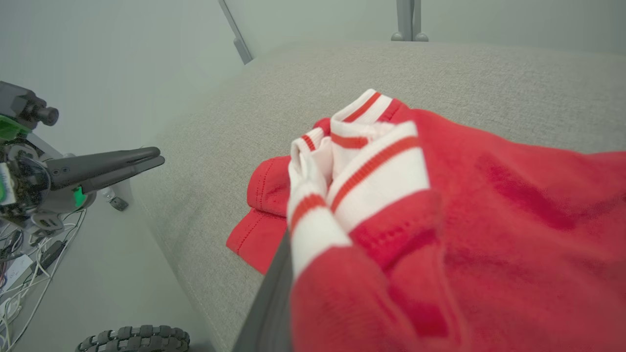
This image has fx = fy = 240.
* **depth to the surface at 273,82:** 414 mm
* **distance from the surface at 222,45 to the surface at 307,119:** 1063 mm
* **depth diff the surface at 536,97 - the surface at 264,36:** -883 mm
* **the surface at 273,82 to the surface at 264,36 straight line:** 836 mm
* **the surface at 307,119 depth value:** 297 mm
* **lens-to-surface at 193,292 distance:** 247 mm
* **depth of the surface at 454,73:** 267 mm
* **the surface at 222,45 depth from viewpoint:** 1115 mm
